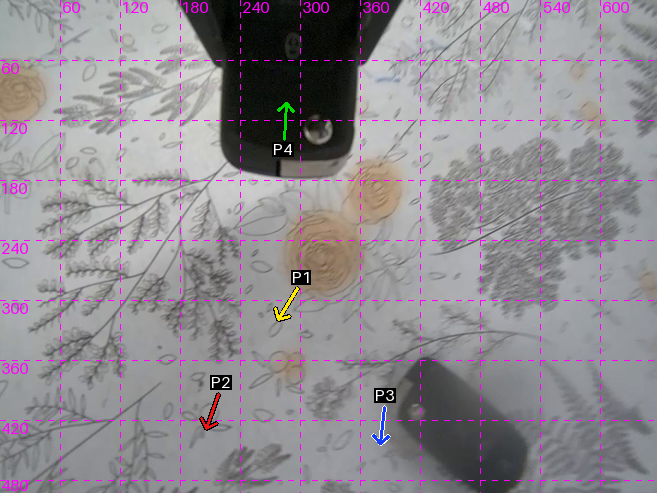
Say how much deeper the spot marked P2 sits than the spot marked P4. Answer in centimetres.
7.0
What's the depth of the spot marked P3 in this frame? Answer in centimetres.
16.0
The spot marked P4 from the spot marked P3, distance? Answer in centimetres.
15.0
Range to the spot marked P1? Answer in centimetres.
15.3
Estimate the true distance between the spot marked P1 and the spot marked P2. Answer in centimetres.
5.4
